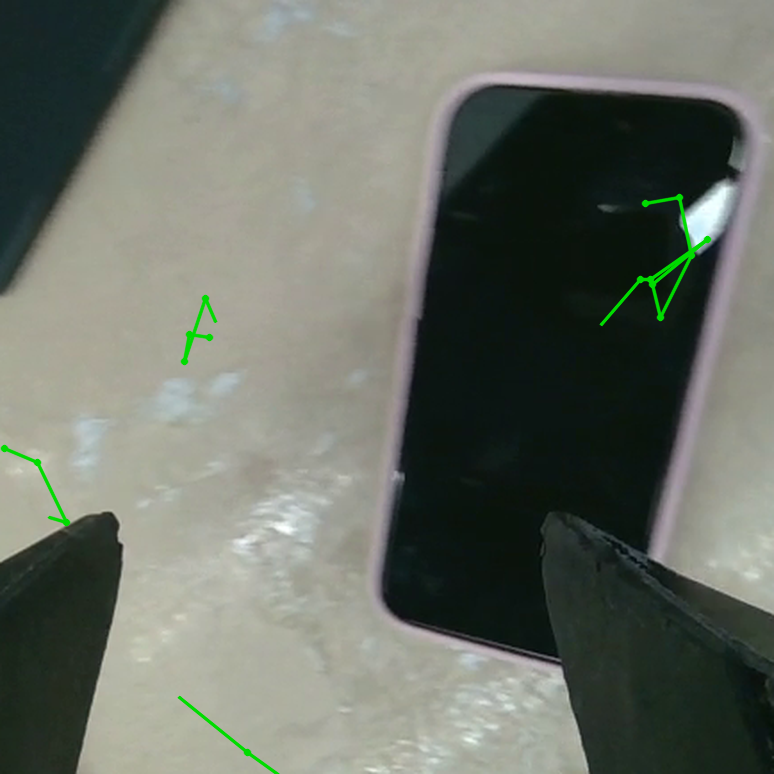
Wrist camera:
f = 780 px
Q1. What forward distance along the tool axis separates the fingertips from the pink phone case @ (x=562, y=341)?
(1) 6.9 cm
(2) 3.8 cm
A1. (1) 6.9 cm

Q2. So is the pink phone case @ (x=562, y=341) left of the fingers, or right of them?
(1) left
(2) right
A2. (2) right

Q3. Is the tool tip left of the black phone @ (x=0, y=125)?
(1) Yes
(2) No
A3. (2) No

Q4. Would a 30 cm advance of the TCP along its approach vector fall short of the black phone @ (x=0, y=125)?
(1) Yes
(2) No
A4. (2) No

